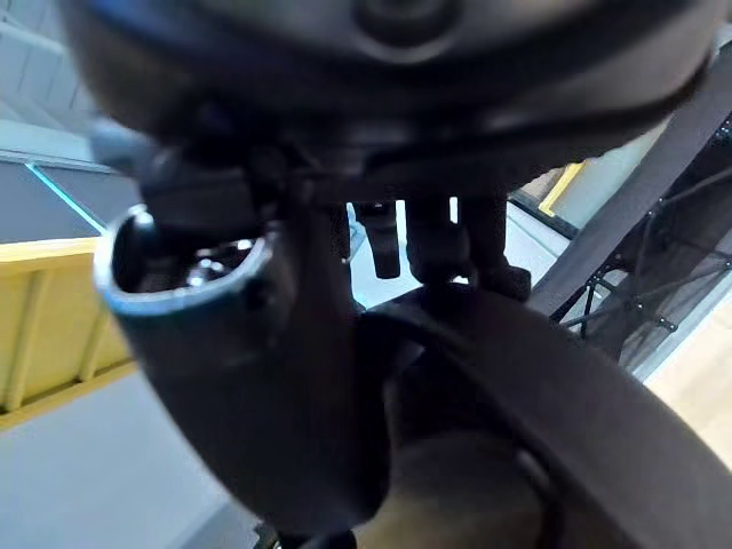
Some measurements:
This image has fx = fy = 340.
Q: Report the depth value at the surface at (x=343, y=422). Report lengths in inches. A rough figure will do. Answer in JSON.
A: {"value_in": 3}
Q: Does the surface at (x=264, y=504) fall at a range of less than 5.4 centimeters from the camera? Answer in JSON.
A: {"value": false}
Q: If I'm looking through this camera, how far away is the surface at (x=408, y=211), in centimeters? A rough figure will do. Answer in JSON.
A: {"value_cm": 11}
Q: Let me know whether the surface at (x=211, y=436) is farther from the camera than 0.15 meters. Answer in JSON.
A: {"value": false}
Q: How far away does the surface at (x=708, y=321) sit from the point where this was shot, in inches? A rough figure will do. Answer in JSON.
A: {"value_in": 43}
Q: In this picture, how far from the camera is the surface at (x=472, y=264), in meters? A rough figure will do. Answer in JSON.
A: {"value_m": 0.11}
